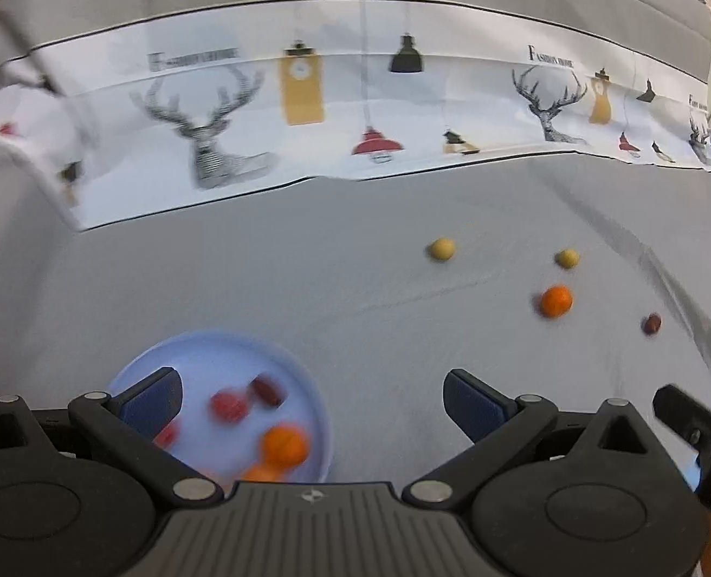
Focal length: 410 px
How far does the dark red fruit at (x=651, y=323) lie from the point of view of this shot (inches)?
16.3in
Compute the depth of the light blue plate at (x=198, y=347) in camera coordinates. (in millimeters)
341mm
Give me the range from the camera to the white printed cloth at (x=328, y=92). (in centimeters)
55.9cm
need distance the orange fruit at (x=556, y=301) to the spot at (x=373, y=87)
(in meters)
0.410m
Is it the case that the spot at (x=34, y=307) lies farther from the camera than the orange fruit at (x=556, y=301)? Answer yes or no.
no
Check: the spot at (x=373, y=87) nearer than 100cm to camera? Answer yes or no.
yes
